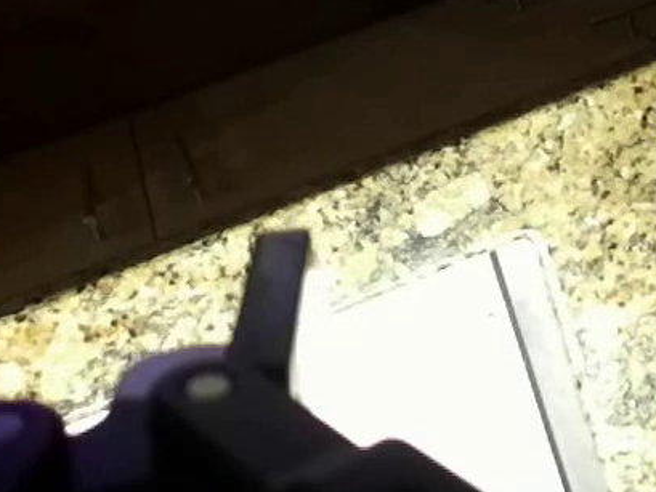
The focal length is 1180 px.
Input: So how far away from us is the surface at (x=546, y=406) in this picture in centimetres? Just the number.
Output: 97.5
Input: is the surface at (x=489, y=260) closer than 51 centimetres to the camera
Output: No
Input: Need the closer of the surface at (x=170, y=42) and the surface at (x=50, y=305) to the camera.
Output: surface at (x=50, y=305)
